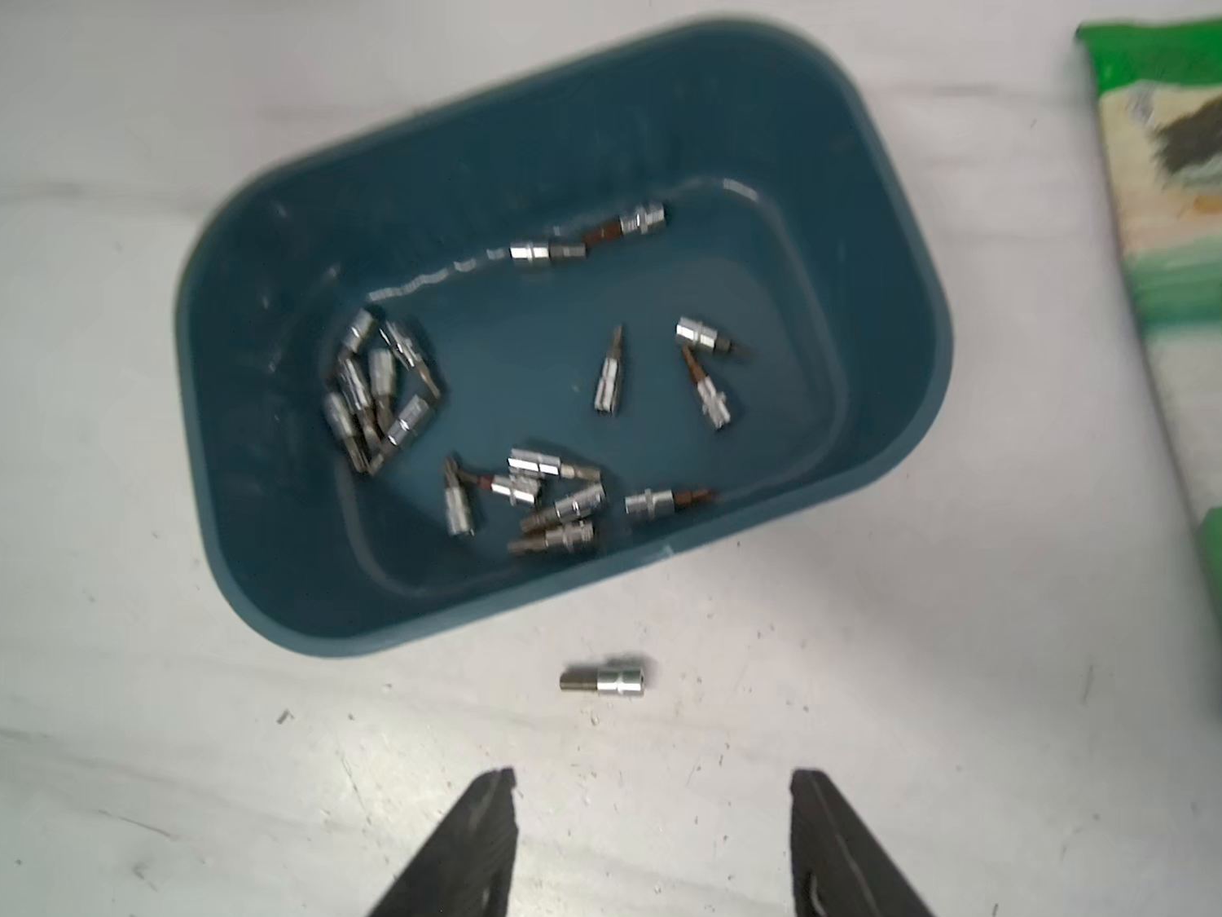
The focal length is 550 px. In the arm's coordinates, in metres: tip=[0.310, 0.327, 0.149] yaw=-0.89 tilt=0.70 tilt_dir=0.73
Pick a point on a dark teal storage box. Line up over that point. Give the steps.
Dark teal storage box: at (712, 116)
Going straight down, the gripper lands at: (672, 704)
Error right in the image ≈ 0.016 m
Error up in the image ≈ 0.216 m
Image right, in the arm's axes = (cos(yaw), sin(yaw)) = (cos(-0.89), sin(-0.89)) = (0.629, -0.777)
Image up, in the arm's axes = (-sin(yaw), cos(yaw)) = (0.777, 0.629)
Move = error right · image right + error up · image up = 0.016 · (0.629, -0.777) + 0.216 · (0.777, 0.629) = (0.178, 0.123) m
New position = tip + move = (0.310, 0.327) + (0.178, 0.123) = (0.488, 0.450) m
Distance to move = √(0.178² + 0.123²) = 0.216 m
Already lined up (within 0.02 m)? 0.216 ≥ 0.02, so no
